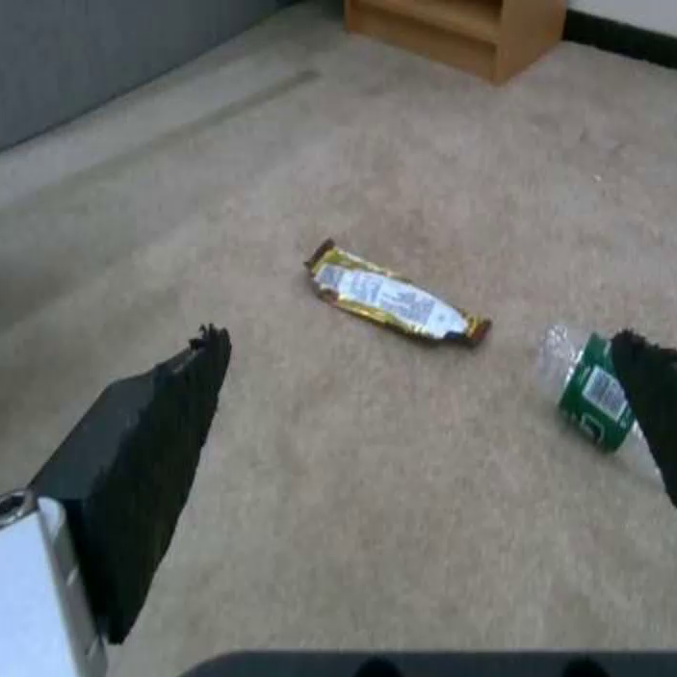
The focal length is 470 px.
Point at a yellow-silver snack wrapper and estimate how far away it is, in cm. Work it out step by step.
Pixel: (394, 303)
Edge pixels: (308, 261), (476, 345)
Apparent size = sqrt((476 - 308)^2 + (345 - 261)^2) = 188 px
Actual size ≈ 20.5 cm
Distance from the camera = focal length * actual size / apparent size = 470 * 20.5 / 188 = 51.2 cm
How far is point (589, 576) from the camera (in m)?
0.339
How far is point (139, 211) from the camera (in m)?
0.610
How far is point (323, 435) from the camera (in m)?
0.407
